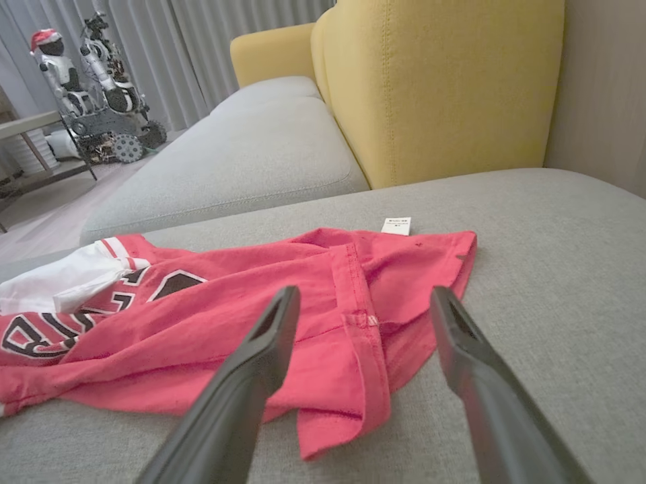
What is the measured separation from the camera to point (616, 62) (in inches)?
16.17

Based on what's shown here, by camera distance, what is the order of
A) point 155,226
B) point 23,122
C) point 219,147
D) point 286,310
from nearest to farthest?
point 286,310, point 155,226, point 219,147, point 23,122

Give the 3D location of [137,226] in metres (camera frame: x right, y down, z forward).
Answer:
(-0.324, -0.026, 0.626)

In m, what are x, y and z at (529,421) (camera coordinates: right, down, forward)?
(0.038, 0.033, 0.055)

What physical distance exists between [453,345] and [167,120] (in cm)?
399.7

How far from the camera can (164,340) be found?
20.3 cm

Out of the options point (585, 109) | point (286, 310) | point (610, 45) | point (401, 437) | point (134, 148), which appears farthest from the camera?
point (134, 148)

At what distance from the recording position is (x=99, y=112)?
2.723 meters

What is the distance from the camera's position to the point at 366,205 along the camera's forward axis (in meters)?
0.403

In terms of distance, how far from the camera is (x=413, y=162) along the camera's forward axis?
0.557 metres

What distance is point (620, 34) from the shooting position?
1.302ft

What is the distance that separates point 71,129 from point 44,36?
884 mm

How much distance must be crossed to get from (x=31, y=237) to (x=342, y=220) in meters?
1.899

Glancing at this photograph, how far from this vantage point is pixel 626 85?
40.0 cm

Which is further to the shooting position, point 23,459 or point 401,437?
point 23,459

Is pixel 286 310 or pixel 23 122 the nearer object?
pixel 286 310

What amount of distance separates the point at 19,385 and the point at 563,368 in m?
0.336

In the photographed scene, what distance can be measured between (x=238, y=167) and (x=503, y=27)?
20.01 inches

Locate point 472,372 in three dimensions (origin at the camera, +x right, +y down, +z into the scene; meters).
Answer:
(0.035, 0.030, 0.071)

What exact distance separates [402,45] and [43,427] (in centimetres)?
55.3

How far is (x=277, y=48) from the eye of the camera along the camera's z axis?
8.324 ft

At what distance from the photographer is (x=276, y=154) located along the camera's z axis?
0.729 metres
